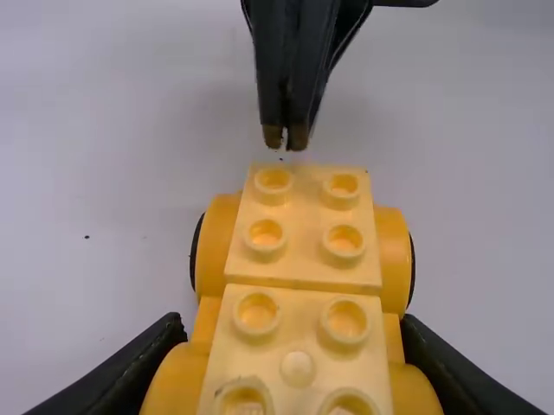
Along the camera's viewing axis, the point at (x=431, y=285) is 4.6 inches out.
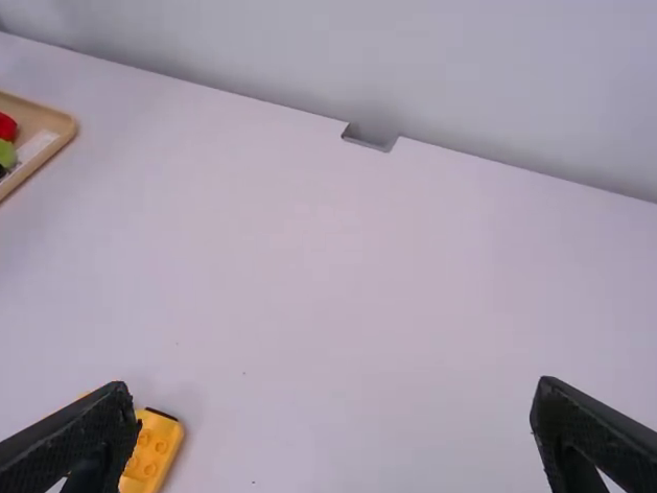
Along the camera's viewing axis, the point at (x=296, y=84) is 21.0 inches out.
